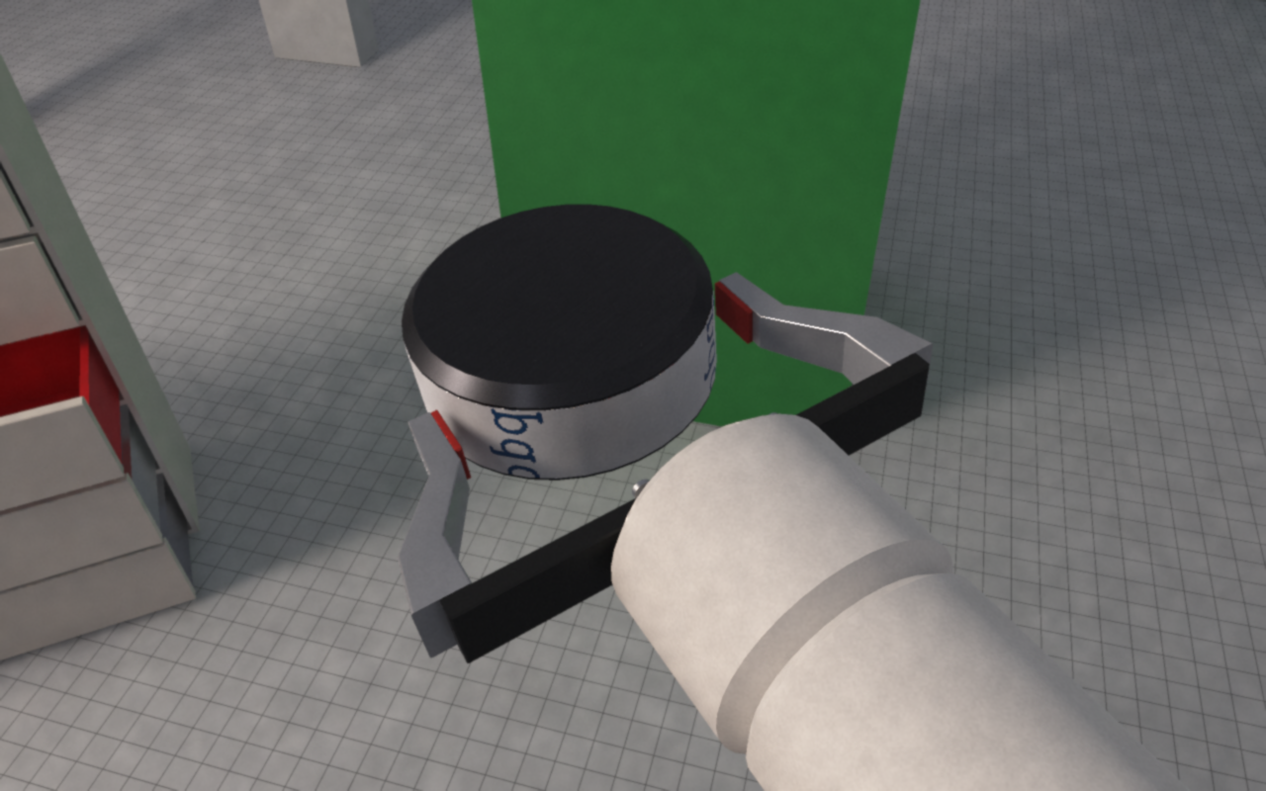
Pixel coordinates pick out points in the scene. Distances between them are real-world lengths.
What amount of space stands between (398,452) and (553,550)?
1124 mm

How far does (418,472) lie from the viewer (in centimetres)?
127.0

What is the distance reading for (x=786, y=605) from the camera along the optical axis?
177mm

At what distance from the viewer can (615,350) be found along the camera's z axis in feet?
0.80

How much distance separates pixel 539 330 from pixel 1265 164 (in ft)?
6.40

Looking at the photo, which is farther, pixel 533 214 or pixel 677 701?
pixel 677 701

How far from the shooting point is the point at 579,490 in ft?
4.07

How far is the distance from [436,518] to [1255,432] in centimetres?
136.9

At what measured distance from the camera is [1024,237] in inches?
63.80

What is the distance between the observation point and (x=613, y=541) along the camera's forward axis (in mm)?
216

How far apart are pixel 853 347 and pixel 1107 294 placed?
56.17 inches

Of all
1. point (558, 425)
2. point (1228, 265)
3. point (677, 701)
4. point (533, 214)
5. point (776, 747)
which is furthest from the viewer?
point (1228, 265)

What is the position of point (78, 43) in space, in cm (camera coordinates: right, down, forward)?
(-127.4, -81.0, 226.3)

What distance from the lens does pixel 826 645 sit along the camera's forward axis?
6.76 inches

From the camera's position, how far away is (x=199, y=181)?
1.81 meters

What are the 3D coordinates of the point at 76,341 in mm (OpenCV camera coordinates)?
(-580, -56, 1026)

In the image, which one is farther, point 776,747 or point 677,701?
point 677,701

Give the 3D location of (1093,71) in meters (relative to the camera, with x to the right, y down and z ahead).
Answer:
(0.958, -0.674, 2.049)

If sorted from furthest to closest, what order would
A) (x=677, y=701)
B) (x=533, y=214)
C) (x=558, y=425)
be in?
(x=677, y=701)
(x=533, y=214)
(x=558, y=425)

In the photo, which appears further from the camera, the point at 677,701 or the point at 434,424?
the point at 677,701

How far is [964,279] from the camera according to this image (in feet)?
5.06

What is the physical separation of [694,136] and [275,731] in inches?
29.68

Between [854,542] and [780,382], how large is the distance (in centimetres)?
106.0
